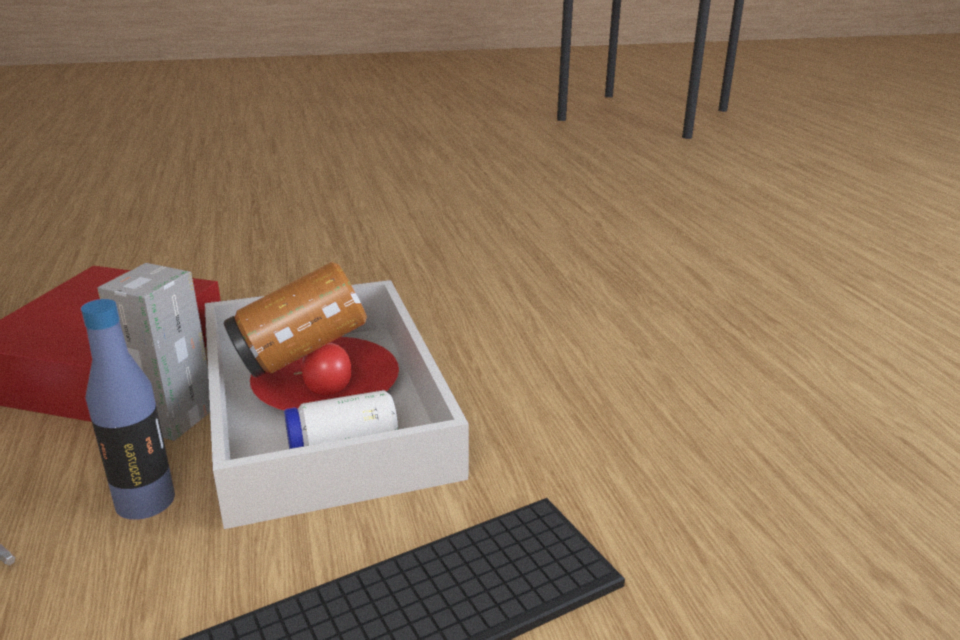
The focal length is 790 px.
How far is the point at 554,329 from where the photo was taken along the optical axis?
118.9 centimetres

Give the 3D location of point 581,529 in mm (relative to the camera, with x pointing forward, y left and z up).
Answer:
(808, -104, -214)

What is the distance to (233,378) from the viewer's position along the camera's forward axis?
3.451 feet

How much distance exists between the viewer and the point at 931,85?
2867 millimetres

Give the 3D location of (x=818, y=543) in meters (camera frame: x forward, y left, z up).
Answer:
(0.793, -0.340, -0.224)

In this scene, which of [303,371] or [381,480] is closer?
[381,480]

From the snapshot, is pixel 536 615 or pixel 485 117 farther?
pixel 485 117

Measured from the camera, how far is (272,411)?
985 mm

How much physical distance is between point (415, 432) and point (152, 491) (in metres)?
0.274

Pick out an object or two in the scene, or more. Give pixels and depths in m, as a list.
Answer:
- jar (340, 419): 0.873 m

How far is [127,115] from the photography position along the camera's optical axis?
2349 millimetres

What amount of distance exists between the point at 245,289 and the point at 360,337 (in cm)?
26.8

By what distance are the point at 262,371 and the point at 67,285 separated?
0.383m

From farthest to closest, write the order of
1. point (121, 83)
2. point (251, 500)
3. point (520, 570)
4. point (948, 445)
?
point (121, 83) → point (948, 445) → point (251, 500) → point (520, 570)

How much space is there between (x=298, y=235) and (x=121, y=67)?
6.541ft

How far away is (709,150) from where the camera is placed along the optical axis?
2.072 metres

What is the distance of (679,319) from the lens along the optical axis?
1.221 metres

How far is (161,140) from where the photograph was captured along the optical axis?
2107mm
